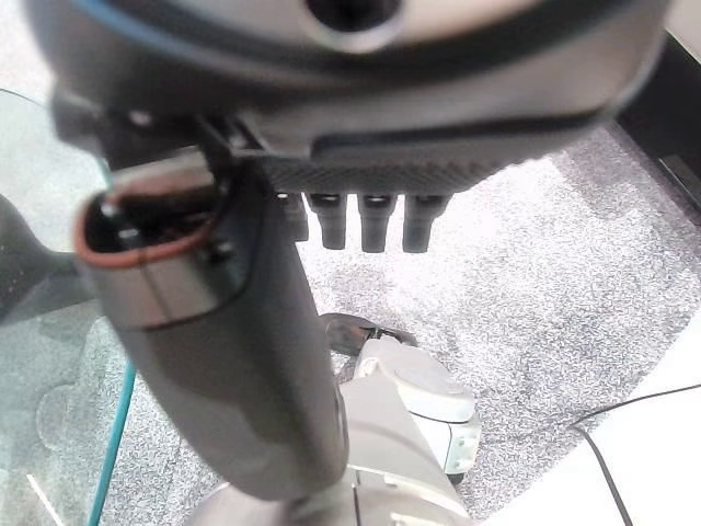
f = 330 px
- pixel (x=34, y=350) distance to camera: 59.3cm.
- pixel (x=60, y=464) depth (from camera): 57.9cm.
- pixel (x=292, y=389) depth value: 7.4cm.
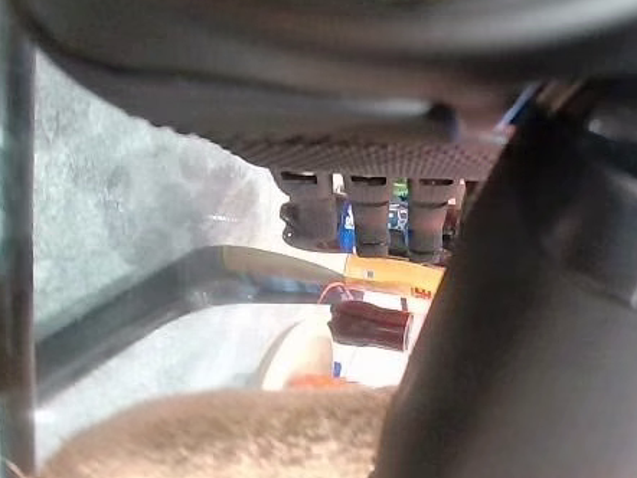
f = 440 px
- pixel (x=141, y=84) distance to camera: 6.5cm.
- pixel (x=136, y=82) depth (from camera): 6.5cm.
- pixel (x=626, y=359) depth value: 4.9cm.
